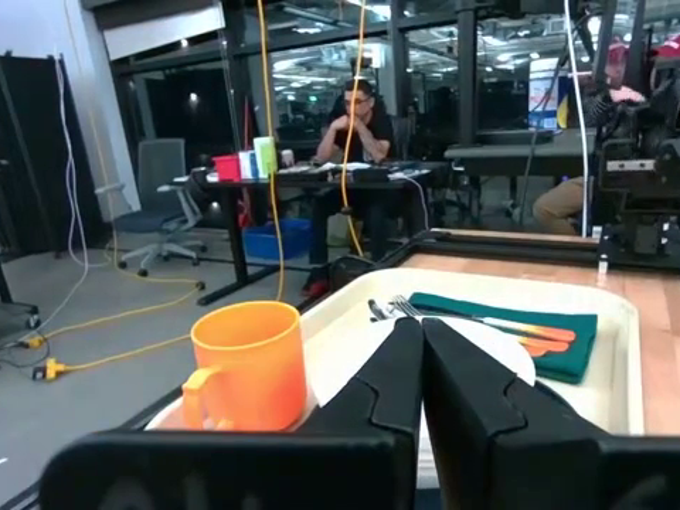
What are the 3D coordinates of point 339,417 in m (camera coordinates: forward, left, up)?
(0.062, 0.000, -0.022)

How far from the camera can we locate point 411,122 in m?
3.54

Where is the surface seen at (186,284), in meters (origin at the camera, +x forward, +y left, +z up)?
(3.629, 1.181, -0.225)

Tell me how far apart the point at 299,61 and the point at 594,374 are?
13.608ft

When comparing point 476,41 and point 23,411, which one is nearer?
point 476,41

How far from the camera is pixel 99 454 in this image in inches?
1.49

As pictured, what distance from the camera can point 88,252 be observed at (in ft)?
15.66

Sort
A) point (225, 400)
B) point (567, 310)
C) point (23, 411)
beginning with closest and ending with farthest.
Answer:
point (225, 400), point (567, 310), point (23, 411)

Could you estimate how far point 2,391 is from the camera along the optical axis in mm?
2344

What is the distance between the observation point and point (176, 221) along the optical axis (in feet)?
13.52

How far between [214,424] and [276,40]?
4338 millimetres

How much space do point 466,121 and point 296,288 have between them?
2229 millimetres

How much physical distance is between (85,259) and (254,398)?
15.842 ft

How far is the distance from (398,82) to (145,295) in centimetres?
251.6

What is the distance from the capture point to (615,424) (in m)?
0.33

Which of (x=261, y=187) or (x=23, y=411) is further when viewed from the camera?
(x=261, y=187)

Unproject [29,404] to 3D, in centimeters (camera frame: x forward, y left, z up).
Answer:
(220.0, 143.4, -69.2)

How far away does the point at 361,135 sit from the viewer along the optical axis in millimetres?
2675

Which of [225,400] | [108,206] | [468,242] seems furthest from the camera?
[108,206]

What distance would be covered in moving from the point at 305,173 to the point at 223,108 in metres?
2.49

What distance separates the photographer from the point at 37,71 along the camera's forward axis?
15.008 feet

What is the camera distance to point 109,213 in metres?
5.08

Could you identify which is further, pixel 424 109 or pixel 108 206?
pixel 108 206
